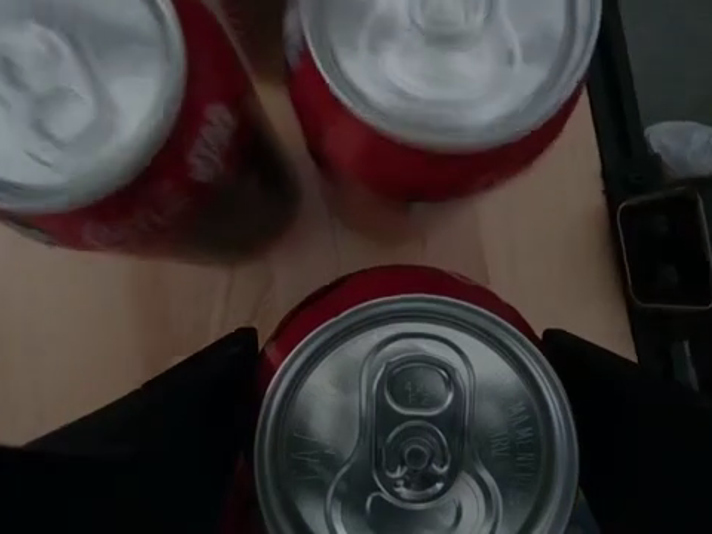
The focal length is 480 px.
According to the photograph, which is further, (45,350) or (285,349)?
(45,350)

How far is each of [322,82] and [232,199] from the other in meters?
0.043

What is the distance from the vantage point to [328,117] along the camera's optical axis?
0.096 metres

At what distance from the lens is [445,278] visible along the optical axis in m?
0.090

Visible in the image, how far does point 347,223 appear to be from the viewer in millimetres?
206

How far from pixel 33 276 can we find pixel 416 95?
19.4 centimetres

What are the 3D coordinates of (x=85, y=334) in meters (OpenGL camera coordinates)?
(-0.116, -0.029, -0.204)

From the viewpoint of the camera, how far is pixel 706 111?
99.1 cm

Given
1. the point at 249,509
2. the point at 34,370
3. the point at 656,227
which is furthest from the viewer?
the point at 34,370

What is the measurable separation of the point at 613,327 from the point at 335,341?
0.168 meters

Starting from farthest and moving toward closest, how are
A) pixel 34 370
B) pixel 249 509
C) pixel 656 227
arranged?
pixel 34 370, pixel 656 227, pixel 249 509

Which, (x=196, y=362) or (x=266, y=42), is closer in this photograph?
(x=196, y=362)

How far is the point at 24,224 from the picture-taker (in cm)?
9.3

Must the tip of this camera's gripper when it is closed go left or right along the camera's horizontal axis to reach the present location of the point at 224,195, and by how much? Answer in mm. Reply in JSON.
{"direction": "left", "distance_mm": 41}

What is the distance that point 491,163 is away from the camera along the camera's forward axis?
94 mm

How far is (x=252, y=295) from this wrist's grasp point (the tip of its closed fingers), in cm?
11.0

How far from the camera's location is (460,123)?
0.289ft

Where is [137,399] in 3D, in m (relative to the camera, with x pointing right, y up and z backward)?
(-0.032, -0.020, -0.071)

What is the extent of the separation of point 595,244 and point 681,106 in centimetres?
102.8

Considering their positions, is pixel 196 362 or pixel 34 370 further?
pixel 34 370

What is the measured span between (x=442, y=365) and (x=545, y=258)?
0.142 m

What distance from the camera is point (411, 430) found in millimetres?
80

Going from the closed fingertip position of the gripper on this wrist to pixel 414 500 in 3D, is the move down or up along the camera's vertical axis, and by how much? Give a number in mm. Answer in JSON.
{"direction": "down", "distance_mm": 19}

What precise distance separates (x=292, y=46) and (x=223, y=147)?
0.081ft

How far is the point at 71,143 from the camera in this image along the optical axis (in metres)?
0.087

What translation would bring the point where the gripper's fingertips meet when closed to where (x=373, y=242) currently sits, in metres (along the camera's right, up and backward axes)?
(-0.003, 0.030, -0.096)

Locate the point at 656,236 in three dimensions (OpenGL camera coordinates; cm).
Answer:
(11.1, 1.1, -17.6)
